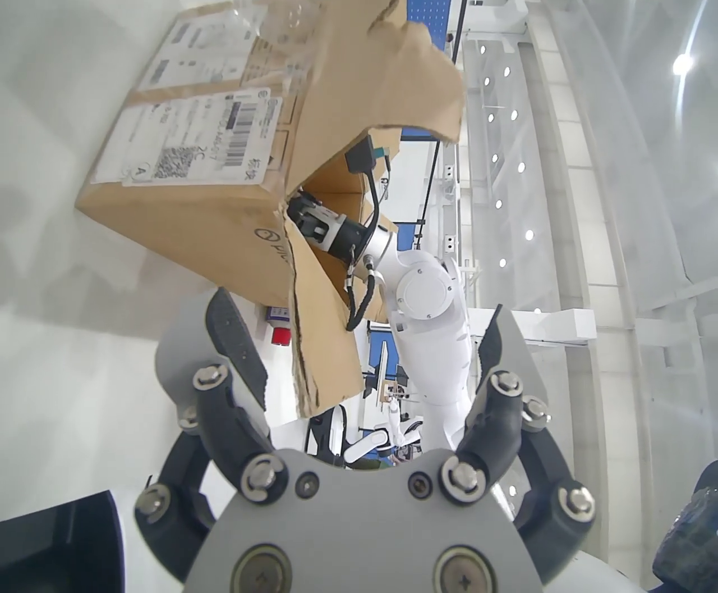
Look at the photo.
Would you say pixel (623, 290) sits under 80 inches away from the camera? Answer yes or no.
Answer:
No.
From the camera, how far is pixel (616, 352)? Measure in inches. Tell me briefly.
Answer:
The camera is separated from pixel (616, 352) by 172.3 inches.
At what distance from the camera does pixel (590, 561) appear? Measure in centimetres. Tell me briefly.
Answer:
Pixel (590, 561) sits 28.3 centimetres from the camera.
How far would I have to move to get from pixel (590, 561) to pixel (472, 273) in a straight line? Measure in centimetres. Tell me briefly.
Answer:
The vector from pixel (590, 561) to pixel (472, 273) has a length of 687.0 centimetres.
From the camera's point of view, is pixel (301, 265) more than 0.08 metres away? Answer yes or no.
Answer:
Yes.
